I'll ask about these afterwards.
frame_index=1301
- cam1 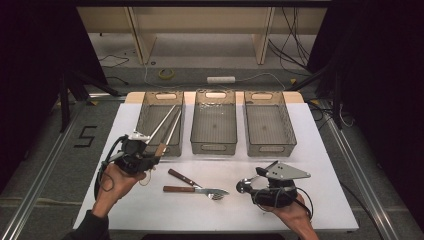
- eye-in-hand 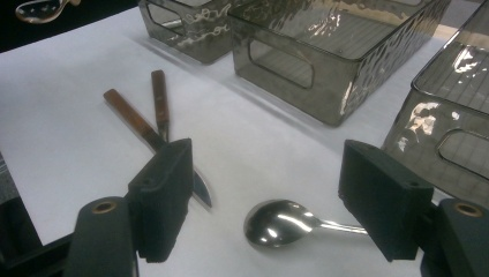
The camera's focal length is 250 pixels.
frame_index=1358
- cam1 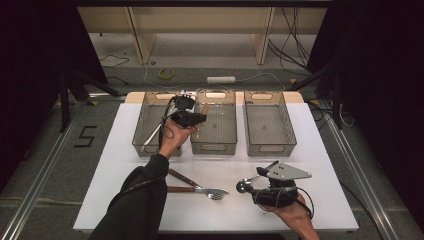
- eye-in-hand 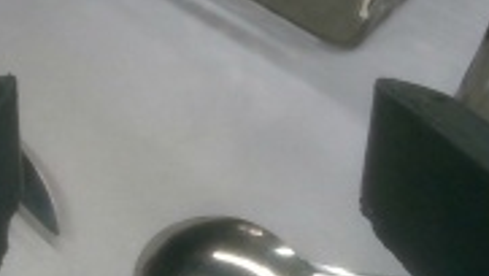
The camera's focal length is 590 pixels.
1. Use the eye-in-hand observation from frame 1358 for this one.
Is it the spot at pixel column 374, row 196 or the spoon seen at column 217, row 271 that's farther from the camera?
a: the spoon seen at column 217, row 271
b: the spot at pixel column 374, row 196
a
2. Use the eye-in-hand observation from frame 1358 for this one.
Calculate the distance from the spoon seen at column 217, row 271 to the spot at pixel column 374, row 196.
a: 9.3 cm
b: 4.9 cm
a
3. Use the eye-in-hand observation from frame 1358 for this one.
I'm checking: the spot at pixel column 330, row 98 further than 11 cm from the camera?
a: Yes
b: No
a
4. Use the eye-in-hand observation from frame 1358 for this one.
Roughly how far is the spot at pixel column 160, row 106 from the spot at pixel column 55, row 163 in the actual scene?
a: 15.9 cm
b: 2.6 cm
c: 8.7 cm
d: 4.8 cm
d
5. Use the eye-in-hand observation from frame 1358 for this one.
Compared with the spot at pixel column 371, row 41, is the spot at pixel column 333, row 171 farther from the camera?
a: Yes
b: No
b
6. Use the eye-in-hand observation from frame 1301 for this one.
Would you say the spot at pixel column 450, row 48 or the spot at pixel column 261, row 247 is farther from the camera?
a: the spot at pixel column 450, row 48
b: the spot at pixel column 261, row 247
a
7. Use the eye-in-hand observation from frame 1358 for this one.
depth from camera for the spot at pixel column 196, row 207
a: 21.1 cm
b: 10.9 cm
a
